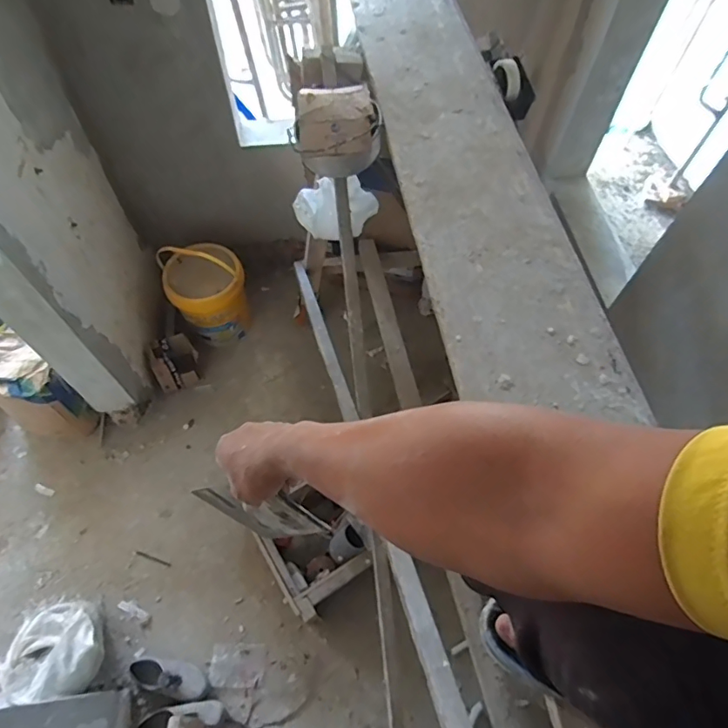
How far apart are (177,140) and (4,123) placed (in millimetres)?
731

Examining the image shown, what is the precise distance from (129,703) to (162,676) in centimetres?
12.1

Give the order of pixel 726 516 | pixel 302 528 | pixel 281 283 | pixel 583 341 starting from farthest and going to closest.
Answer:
pixel 281 283, pixel 583 341, pixel 302 528, pixel 726 516

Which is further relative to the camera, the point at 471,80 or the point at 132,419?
the point at 132,419

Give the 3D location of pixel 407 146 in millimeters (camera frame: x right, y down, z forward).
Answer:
(92, -453, 1051)

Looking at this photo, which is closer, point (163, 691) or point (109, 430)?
point (163, 691)

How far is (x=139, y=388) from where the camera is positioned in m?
2.05

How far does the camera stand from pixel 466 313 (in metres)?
0.84

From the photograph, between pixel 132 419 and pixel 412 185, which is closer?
pixel 412 185

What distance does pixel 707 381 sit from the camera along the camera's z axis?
1165mm

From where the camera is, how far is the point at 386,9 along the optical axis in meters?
1.31

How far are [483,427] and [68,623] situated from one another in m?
1.84

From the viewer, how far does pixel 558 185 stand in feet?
6.26

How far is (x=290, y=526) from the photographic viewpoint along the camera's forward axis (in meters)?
0.56

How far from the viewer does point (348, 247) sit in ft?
3.95

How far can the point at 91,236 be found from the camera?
1692 millimetres

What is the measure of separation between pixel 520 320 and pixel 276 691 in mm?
1560

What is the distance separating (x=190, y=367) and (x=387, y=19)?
150.3 centimetres

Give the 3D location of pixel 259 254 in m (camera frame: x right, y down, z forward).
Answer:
(-0.507, -0.532, 2.455)

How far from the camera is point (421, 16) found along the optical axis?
4.234ft

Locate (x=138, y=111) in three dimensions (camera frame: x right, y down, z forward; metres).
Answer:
(-0.804, -0.904, 1.801)

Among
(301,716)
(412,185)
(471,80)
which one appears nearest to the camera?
(412,185)

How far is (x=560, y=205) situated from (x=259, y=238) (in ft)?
4.38
